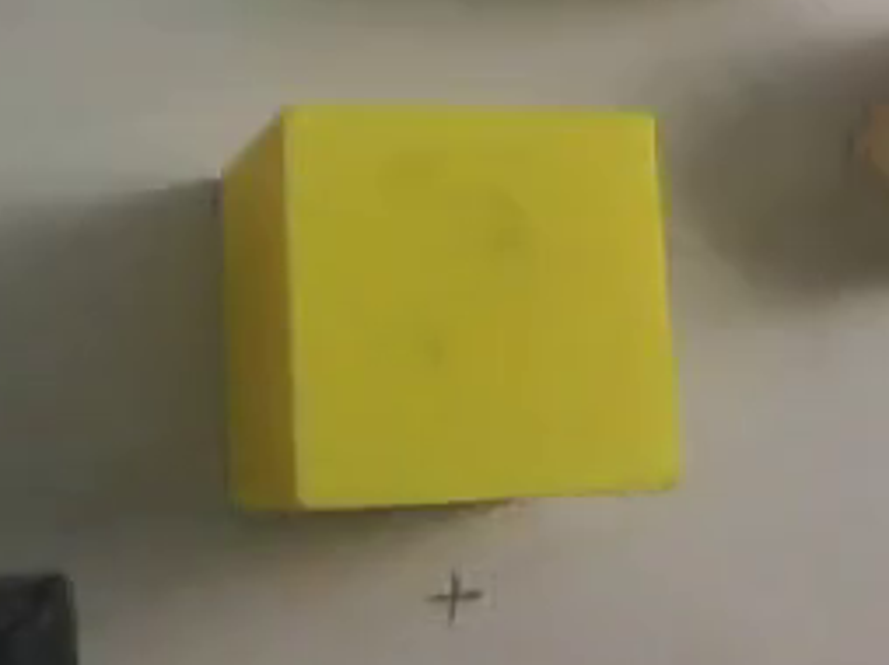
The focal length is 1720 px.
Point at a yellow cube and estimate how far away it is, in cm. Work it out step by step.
Position in the image: (446, 274)
Edges: (439, 111), (456, 503)
Size in the image = √((456 - 439)² + (503 - 111)²) = 392 px
Real size ≈ 5.9 cm
Depth = focal length × real size / size in the image = 1720 × 5.9 / 392 = 25.9 cm
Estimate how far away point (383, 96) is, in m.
0.323
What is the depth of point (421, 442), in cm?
25.1
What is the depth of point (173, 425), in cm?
30.0
